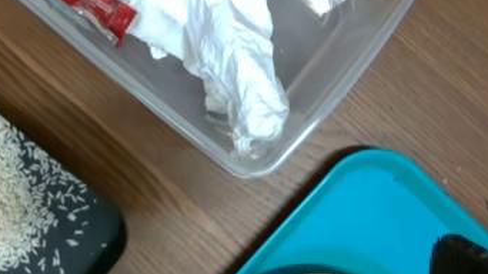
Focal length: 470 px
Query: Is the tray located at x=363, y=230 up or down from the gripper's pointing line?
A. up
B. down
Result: B
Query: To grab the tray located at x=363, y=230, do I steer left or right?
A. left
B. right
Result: B
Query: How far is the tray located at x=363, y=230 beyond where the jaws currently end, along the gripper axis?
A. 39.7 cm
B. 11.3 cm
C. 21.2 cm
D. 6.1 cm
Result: C
